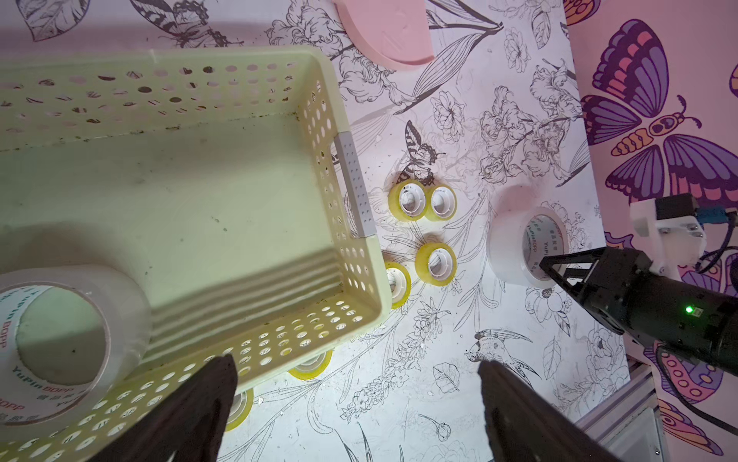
Operator: Less than 500 millimetres from the camera: is that where the point at (x=436, y=392) is?
[a] Yes [b] No
Robot: [a]
Operator: What distance is the point at (x=531, y=334) from the camera at?
[a] 617 millimetres [b] 378 millimetres
Robot: [b]
Operator: Distance, the point at (x=153, y=251) to the point at (x=436, y=392)?
[a] 156 millimetres [b] 335 millimetres
Robot: [b]
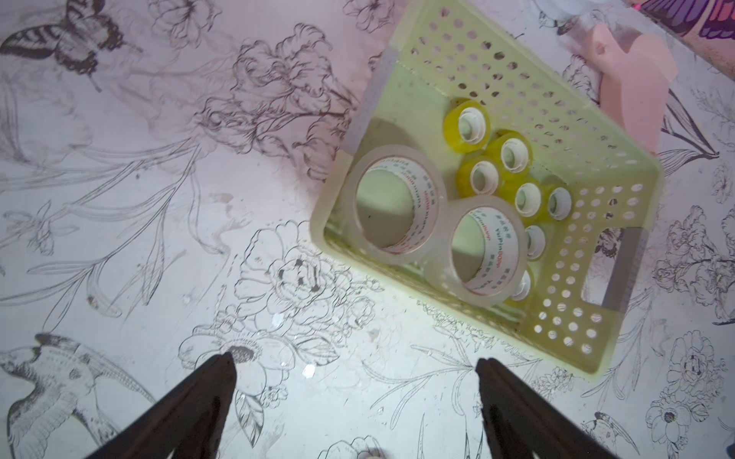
Operator: Less than 200 millimetres from the camera: is that where the point at (x=397, y=121) is?
[a] No [b] Yes
Robot: [a]
Operator: What distance is the point at (x=650, y=71) from the camera at?
[a] 225 millimetres [b] 585 millimetres [c] 943 millimetres [d] 363 millimetres
Robot: [d]
Operator: Distance, the point at (x=650, y=71) to the point at (x=110, y=311)?
[a] 396 millimetres [b] 2113 millimetres [c] 691 millimetres [d] 1209 millimetres
Robot: [c]
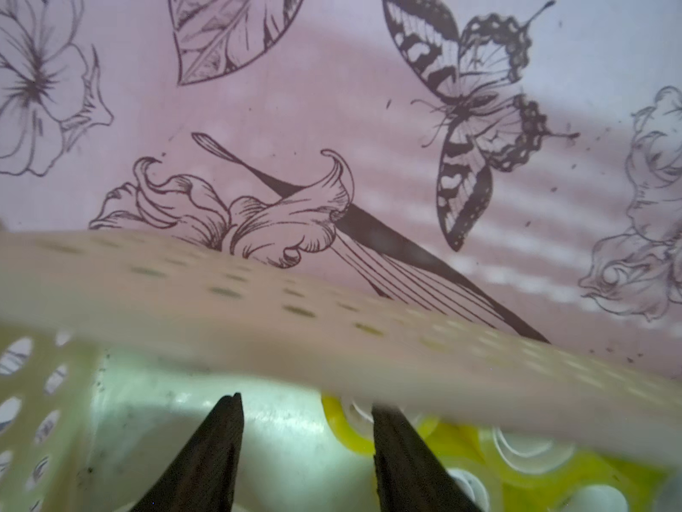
Operator: Less than 70 millimetres from the camera: is that where the point at (x=597, y=308) is?
[a] No [b] Yes
Robot: [a]
Operator: What distance is the point at (x=242, y=93) from the camera at?
[a] 366 millimetres [b] 188 millimetres [c] 97 millimetres [d] 710 millimetres
Robot: [c]
Operator: Distance, the point at (x=467, y=195) to the point at (x=436, y=187)? No need to be exact.
Robot: 13 millimetres
